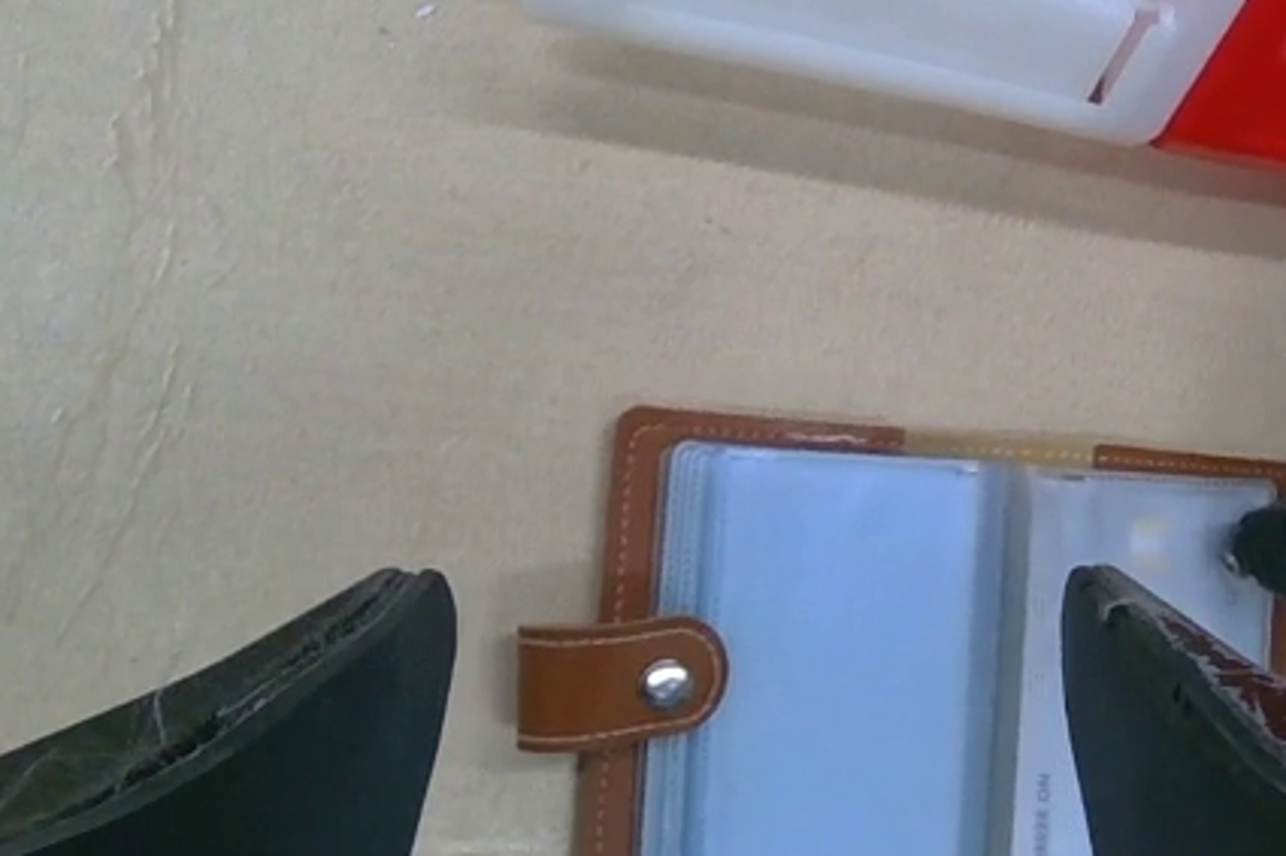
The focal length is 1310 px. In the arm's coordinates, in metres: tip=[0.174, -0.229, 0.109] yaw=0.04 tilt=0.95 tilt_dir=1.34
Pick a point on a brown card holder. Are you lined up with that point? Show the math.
Brown card holder: pixel (588, 709)
Spot straight below the gripper: (584, 550)
Gap right in the image ≈ -0.002 m
Gap up in the image ≈ -0.026 m
Image right, in the arm's axes = (cos(yaw), sin(yaw)) = (cos(0.04), sin(0.04)) = (0.999, 0.040)
Image up, in the arm's axes = (-sin(yaw), cos(yaw)) = (-0.040, 0.999)
Move = gap right × image right + gap up × image up = -0.002 × (0.999, 0.040) + (-0.026) × (-0.040, 0.999) = (-0.001, -0.026) m
Target = tip + move = (0.174, -0.229) + (-0.001, -0.026) = (0.173, -0.255) m
Length of the move = √((-0.001)² + (-0.026)²) = 0.026 m
Lined up (within 0.02 m)? 0.026 ≥ 0.02, so no
